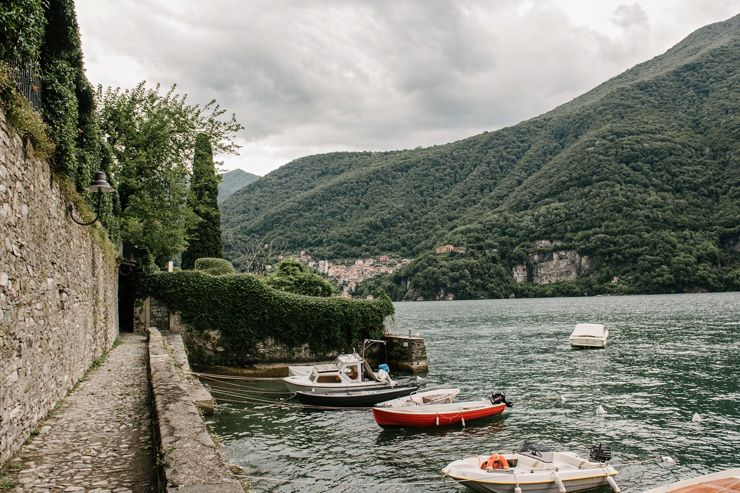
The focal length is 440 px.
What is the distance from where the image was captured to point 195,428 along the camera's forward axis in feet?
18.8

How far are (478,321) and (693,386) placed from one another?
40.3m

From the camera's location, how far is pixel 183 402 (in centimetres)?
701

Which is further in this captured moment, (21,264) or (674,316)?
(674,316)

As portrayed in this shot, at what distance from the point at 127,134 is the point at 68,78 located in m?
12.1

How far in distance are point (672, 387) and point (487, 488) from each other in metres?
15.0

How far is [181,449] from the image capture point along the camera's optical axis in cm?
492

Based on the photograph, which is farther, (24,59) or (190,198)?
(190,198)

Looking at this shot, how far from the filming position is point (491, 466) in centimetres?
1036

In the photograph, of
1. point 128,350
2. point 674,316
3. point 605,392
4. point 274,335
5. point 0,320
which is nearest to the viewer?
point 0,320

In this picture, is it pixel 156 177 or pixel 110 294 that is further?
pixel 156 177

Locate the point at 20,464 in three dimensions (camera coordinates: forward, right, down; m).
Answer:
(4.73, -3.72, 2.32)

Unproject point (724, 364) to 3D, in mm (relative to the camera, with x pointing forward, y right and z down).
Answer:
(24531, 19594, 6531)

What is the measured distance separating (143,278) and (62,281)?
14.5 metres

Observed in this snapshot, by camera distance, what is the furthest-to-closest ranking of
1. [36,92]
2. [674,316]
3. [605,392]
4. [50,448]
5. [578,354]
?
1. [674,316]
2. [578,354]
3. [605,392]
4. [36,92]
5. [50,448]

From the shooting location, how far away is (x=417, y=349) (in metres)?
25.5

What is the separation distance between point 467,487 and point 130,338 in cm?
1451

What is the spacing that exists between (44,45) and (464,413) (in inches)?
594

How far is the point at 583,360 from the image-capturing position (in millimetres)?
29000

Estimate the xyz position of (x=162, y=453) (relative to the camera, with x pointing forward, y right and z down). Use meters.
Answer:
(4.84, -2.26, 2.26)

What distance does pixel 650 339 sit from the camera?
120 feet

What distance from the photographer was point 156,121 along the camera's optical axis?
19.6 meters

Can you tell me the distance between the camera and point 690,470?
36.1 ft
